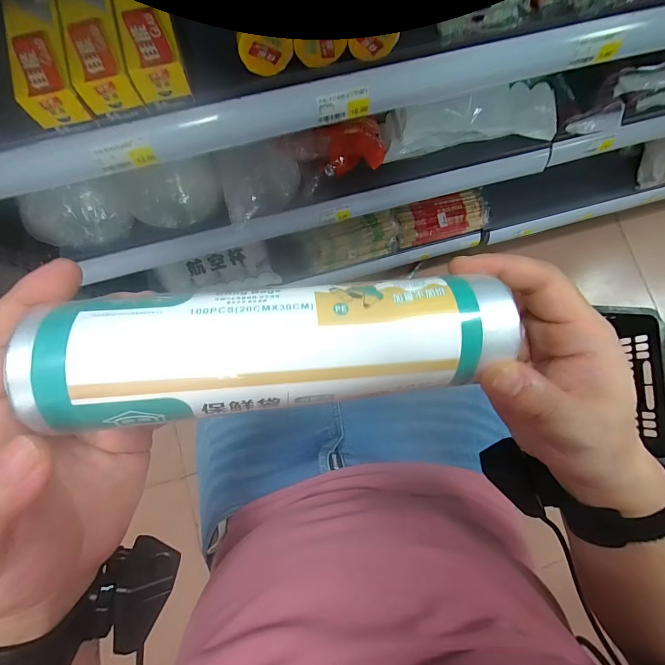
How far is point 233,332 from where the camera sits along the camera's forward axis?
141 millimetres

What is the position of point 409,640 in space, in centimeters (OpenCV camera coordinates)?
(4.6, 18.3, 20.9)

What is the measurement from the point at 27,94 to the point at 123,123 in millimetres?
74

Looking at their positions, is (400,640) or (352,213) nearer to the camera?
(400,640)

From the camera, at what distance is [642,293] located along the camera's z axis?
1.099 metres

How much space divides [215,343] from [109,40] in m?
0.356

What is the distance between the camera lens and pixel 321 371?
146mm

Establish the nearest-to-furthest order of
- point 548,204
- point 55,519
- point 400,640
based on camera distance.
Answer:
point 55,519 < point 400,640 < point 548,204

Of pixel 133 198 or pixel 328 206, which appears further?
pixel 328 206

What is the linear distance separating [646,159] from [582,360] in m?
1.135

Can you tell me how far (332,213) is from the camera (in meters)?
0.632

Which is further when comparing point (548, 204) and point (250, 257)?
point (548, 204)

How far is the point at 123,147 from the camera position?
0.371 m

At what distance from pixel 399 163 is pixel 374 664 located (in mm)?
643

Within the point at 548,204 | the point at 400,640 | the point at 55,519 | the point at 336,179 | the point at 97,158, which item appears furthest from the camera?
the point at 548,204

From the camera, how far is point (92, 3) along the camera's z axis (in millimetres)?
324

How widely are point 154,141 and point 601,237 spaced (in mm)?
1367

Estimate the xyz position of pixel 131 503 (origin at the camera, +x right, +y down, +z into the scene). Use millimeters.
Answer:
(-113, 97, 199)

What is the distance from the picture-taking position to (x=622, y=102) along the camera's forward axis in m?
0.622

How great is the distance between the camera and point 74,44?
0.314 meters

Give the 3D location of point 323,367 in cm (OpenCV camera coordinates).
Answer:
(-0.4, 1.5, 14.6)

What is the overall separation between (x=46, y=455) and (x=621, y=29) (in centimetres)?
63.9

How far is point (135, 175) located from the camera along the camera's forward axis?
1.691 feet
